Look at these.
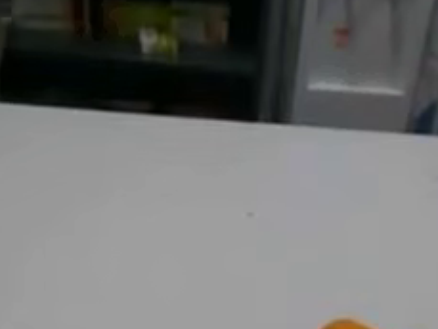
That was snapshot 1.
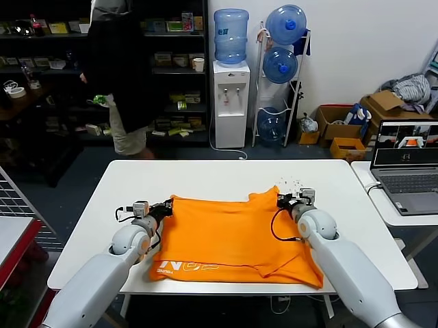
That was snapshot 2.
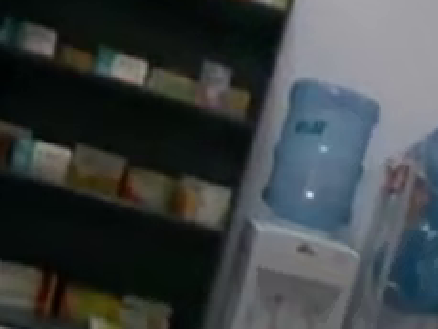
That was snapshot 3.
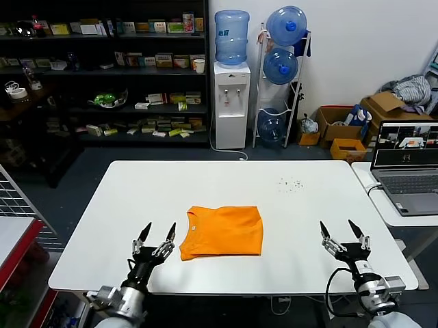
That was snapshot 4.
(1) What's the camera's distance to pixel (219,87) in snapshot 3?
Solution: Maybe 1.86 meters.
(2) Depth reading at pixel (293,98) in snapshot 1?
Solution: Estimated at 1.48 meters.
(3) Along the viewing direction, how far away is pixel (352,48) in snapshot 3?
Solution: Roughly 2.01 meters from the viewpoint.
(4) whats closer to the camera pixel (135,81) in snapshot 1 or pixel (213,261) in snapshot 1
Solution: That would be pixel (213,261) in snapshot 1.
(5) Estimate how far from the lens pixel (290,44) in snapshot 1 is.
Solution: Its depth is about 1.48 meters.
